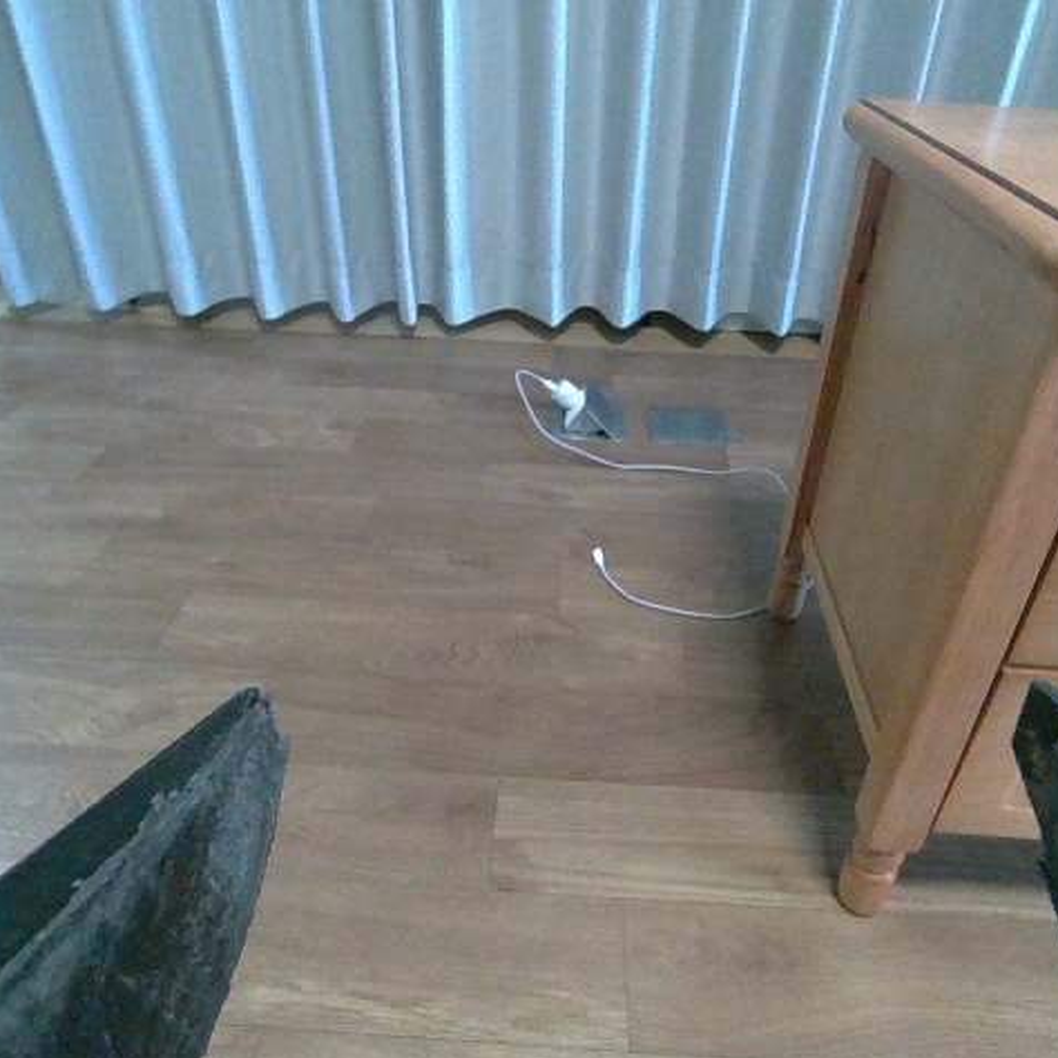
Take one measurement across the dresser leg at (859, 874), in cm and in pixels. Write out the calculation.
Actual size ≈ 3.9 cm
Endpoints: (841, 867), (892, 889)
Size in pixels = √((892 − 841)² + (889 − 867)²) = 56 px
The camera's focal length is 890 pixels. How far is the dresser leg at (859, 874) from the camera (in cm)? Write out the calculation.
Distance from the camera = focal length × actual size ÷ size in pixels = 890 × 3.9 ÷ 56 = 62.0 cm
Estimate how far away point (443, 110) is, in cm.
145.3
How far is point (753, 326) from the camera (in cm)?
176.1
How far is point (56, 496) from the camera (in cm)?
116.0
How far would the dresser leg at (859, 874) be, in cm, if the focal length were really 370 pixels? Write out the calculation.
Distance from the camera = focal length × actual size ÷ size in pixels = 370 × 3.9 ÷ 56 = 25.8 cm
